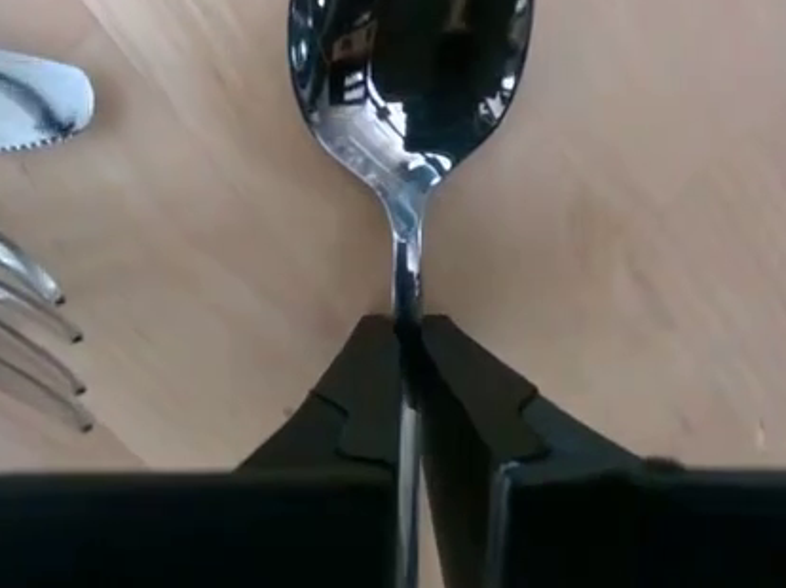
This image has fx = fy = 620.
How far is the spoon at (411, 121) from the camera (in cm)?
9.3
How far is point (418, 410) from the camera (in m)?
0.094
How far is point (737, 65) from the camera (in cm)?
10.2
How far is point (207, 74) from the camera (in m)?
0.099
